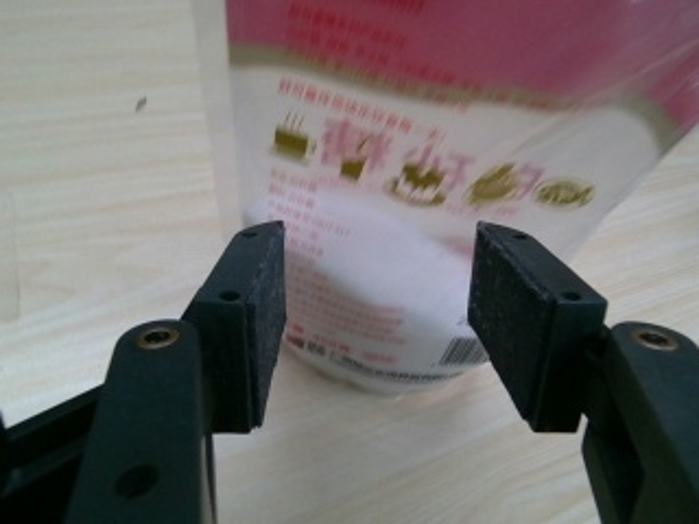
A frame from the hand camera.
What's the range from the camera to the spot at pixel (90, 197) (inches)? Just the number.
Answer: 10.3
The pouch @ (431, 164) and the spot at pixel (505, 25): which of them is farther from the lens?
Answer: pouch @ (431, 164)
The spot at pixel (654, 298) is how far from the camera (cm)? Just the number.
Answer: 28.1
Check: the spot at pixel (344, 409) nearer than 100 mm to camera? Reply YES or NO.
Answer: NO
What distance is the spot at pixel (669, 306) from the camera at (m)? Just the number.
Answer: 0.279
